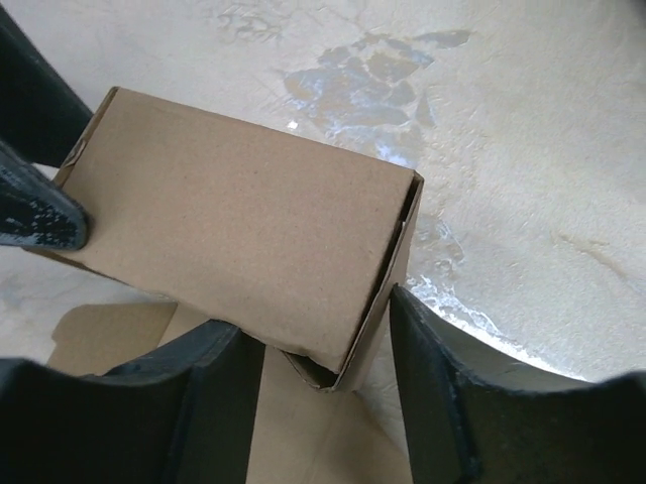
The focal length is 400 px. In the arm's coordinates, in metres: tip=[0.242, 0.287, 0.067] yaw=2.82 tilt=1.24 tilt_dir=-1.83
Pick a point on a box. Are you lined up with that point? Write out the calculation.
Box: pixel (277, 232)
Where the gripper would land, going straight down: (327, 295)
Offset right in the picture ≈ -0.004 m
Offset up in the picture ≈ 0.006 m
Picture right, in the arm's axes = (cos(yaw), sin(yaw)) = (cos(2.82), sin(2.82)) = (-0.949, 0.316)
Picture up, in the arm's axes = (-sin(yaw), cos(yaw)) = (-0.316, -0.949)
Move = offset right * picture right + offset up * picture up = -0.004 * (-0.949, 0.316) + 0.006 * (-0.316, -0.949) = (0.002, -0.007) m
Goal = tip + move = (0.242, 0.287) + (0.002, -0.007) = (0.244, 0.280) m
Length of the move = sqrt(0.002^2 + (-0.007)^2) = 0.007 m
Lined up (within 0.02 m)? 0.007 < 0.02, so yes
